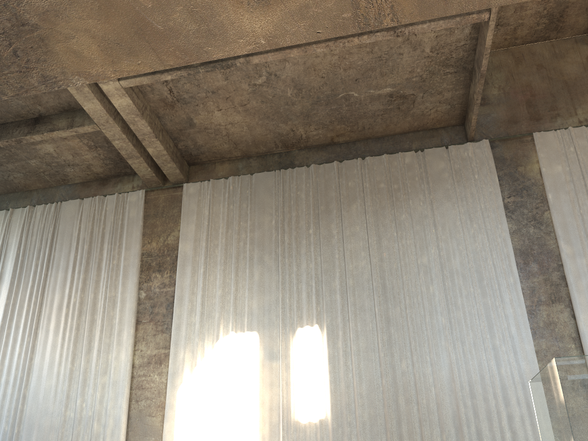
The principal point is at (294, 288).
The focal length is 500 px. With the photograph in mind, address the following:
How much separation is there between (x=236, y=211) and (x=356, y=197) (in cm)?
298

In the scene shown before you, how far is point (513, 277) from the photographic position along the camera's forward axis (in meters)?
10.6

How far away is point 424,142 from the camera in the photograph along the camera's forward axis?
491 inches

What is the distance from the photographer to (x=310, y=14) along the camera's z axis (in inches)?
131

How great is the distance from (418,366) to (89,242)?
8833 millimetres

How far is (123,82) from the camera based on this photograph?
1022cm

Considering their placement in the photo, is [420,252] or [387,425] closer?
[387,425]

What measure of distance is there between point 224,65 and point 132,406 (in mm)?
7519

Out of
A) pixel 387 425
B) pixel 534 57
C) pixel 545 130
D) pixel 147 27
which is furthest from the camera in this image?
pixel 534 57

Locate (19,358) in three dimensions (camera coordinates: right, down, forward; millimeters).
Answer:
(-6657, 1696, 12252)

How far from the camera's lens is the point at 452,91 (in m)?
11.4

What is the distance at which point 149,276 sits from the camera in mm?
12596

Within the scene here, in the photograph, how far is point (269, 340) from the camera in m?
11.1

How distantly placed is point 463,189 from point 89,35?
9.75 m

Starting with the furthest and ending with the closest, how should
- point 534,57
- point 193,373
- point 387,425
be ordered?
point 534,57 → point 193,373 → point 387,425

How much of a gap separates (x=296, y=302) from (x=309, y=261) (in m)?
1.08

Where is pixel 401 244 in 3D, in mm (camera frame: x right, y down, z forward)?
(2417, -984, 11328)

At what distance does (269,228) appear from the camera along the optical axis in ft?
40.1

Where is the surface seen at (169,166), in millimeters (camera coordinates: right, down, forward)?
(-3148, -3103, 12780)

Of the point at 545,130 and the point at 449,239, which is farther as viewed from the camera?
the point at 545,130

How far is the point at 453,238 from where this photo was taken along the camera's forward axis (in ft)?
36.6

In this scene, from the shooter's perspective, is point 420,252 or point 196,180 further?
point 196,180

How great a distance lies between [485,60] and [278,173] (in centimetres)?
527
